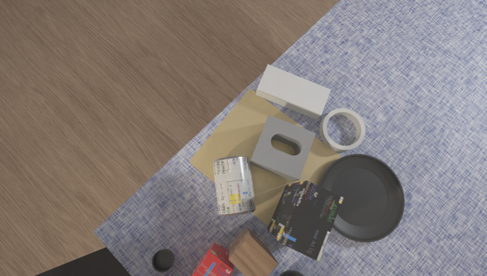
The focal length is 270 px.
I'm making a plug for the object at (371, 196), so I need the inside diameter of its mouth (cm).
17.5 cm
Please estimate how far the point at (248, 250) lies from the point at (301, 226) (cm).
9.7 cm
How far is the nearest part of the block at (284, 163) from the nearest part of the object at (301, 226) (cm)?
1.2 cm
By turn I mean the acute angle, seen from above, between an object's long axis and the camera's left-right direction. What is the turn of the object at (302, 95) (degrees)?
23°
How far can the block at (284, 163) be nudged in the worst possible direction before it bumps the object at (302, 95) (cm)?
5.1 cm
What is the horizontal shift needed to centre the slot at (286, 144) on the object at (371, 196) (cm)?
19.4 cm
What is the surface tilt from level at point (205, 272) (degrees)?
0°
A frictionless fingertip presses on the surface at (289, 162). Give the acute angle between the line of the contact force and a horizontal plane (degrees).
90°
